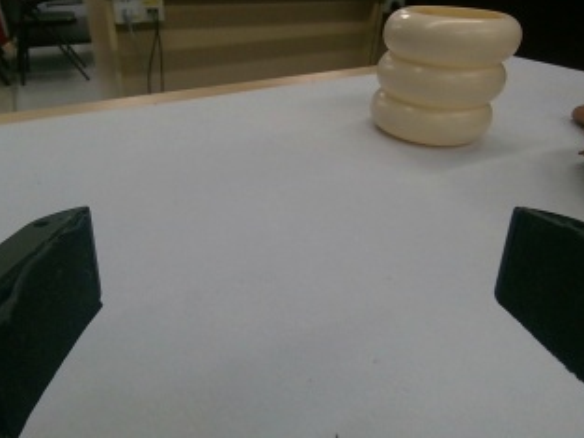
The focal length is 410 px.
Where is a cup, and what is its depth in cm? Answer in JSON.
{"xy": [444, 73], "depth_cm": 31.2}
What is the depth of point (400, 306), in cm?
18.9
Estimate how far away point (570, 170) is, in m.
0.315
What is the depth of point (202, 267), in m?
0.209
